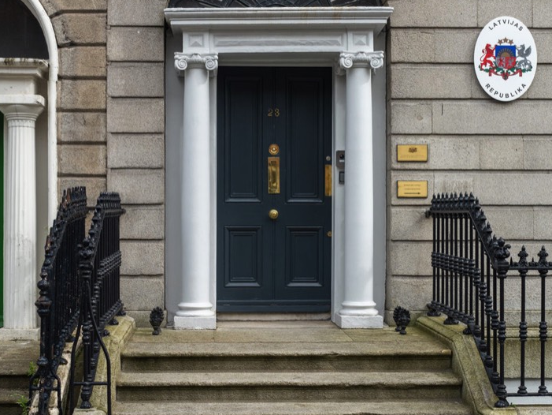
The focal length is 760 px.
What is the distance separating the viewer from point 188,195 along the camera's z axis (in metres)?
7.60

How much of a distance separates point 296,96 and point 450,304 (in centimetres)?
270

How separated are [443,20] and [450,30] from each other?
0.12m

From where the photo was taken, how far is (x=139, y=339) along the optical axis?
716cm

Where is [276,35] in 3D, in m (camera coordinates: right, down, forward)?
(0.00, -1.73, 7.62)

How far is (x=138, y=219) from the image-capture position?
785 centimetres

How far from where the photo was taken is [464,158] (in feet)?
25.7

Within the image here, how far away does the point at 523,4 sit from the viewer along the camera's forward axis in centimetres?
779

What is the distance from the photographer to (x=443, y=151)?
784 centimetres

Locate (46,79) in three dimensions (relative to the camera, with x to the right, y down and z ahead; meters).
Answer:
(-2.38, -1.33, 7.87)

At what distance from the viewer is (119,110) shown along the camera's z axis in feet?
25.5

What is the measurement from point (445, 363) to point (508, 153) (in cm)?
241

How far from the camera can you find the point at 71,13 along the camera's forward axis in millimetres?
7789

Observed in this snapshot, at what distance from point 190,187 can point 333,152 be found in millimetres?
1575

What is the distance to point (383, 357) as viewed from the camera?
6.71 meters

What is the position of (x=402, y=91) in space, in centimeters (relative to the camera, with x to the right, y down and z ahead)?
(131, -120, 781)

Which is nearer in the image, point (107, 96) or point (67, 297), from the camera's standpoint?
point (67, 297)

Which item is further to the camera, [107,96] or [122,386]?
[107,96]

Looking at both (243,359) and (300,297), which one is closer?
(243,359)

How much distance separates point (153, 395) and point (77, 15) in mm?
3936

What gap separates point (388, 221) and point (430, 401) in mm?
2118
